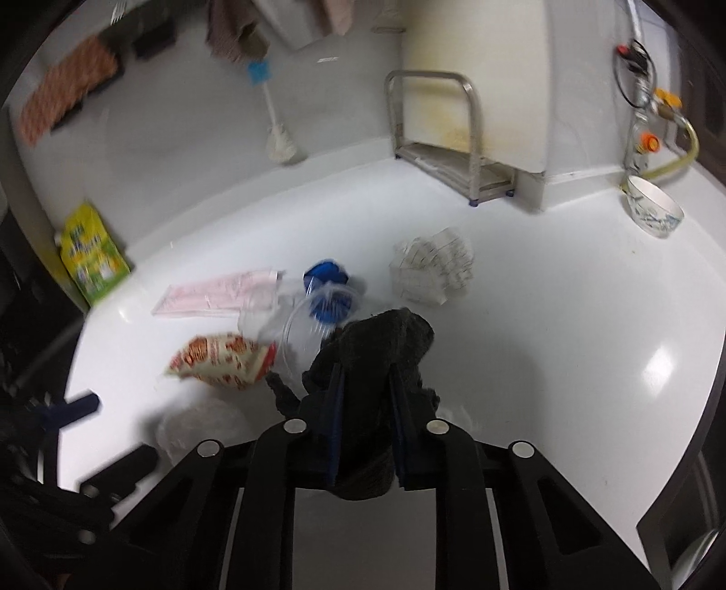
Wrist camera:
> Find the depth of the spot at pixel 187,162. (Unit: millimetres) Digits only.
335
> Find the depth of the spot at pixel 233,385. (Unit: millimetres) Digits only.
198
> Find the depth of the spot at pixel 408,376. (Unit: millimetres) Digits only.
118
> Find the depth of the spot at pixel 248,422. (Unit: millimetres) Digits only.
186
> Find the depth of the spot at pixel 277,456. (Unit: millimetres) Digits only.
64
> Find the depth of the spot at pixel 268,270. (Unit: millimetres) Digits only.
299
